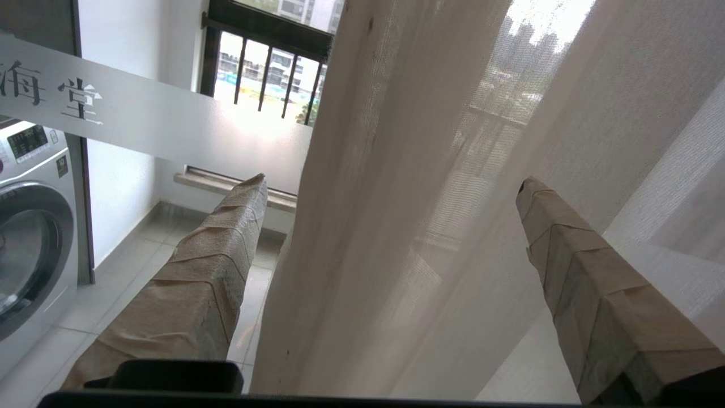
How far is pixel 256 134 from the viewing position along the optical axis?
347 mm

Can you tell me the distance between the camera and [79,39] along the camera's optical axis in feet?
3.667

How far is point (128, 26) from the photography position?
1.336 m

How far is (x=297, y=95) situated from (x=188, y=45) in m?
0.534

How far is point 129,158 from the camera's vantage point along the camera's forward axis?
1.581 meters

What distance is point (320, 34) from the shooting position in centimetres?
175.8

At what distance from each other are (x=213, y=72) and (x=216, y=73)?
1.3cm

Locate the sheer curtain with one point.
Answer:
[363, 238]

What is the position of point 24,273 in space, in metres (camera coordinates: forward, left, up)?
(1.119, 1.055, -0.199)

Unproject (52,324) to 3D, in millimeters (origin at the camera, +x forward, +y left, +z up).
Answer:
(1348, 1167, -426)

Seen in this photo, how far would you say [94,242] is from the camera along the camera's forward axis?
148.1 cm

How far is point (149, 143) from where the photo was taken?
34.0 centimetres

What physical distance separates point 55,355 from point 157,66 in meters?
1.207

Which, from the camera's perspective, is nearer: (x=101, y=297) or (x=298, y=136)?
(x=298, y=136)

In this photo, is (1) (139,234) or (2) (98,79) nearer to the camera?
(2) (98,79)

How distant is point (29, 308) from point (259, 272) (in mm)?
861

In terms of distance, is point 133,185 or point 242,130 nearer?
point 242,130

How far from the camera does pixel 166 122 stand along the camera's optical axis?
336 millimetres
